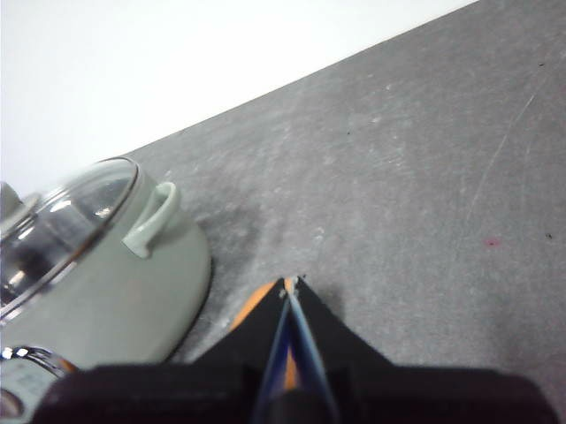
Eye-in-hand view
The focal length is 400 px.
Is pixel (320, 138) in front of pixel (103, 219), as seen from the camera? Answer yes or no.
no
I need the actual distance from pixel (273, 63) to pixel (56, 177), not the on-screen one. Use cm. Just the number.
70.2
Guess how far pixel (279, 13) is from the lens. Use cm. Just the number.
72.5
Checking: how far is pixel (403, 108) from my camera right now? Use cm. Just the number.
51.2
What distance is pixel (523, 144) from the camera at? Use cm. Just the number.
36.0
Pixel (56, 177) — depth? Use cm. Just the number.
108.8
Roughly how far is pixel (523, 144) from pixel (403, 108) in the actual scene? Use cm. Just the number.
18.0
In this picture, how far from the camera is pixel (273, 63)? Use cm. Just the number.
78.8
